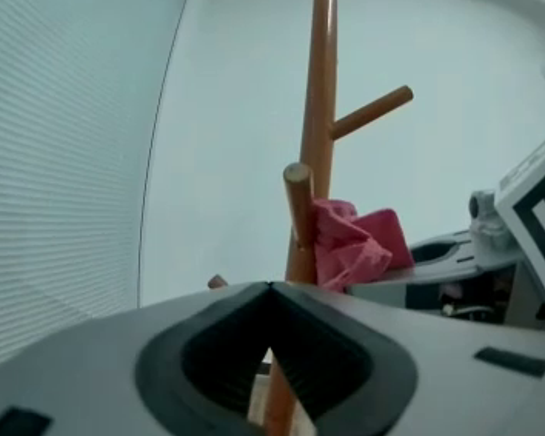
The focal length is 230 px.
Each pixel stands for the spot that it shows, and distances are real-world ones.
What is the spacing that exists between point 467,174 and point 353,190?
23.41 inches

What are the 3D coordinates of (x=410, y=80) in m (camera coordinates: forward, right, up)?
(0.924, 0.698, 0.648)

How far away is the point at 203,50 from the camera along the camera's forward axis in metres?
1.024

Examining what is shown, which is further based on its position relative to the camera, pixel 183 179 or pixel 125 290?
pixel 183 179

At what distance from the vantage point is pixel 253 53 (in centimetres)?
100.8

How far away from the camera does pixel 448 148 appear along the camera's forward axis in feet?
3.072

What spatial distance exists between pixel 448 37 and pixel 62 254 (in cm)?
197.6

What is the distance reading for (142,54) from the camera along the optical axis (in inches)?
25.45

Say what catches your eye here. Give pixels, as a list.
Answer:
- cloth (354, 239)

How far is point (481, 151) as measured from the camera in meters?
0.915

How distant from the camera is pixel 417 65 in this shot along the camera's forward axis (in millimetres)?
907

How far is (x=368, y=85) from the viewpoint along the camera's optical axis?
0.954 meters

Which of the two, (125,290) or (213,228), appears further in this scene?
(213,228)

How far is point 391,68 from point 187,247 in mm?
1363

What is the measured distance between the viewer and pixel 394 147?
0.970 metres

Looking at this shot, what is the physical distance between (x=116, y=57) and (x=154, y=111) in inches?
11.37

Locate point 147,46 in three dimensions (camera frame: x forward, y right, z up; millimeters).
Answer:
(652, -479, 625)
